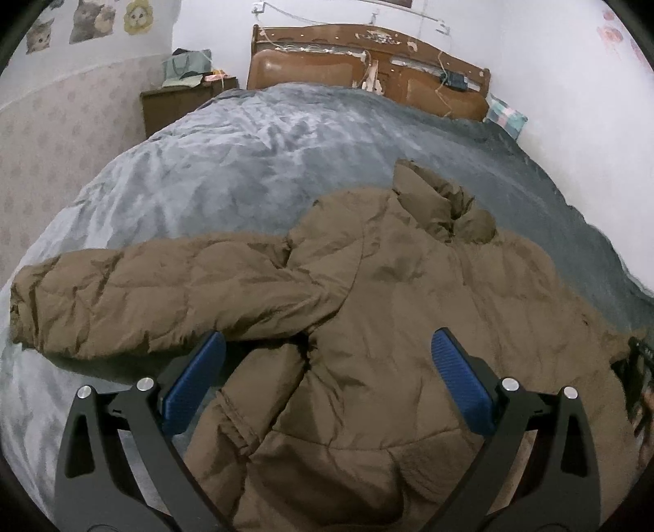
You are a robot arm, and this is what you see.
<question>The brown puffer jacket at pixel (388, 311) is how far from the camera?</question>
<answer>roughly 8.7 in</answer>
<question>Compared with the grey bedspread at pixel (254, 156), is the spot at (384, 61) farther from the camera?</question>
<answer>yes</answer>
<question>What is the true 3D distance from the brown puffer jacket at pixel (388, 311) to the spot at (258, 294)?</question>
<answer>roughly 4.5 in</answer>
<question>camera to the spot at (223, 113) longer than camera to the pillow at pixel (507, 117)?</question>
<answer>no</answer>
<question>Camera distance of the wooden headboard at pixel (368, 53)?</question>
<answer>roughly 50.1 in</answer>
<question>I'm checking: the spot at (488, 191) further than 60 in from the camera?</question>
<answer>no</answer>
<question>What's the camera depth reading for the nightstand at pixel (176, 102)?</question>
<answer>roughly 45.9 in</answer>
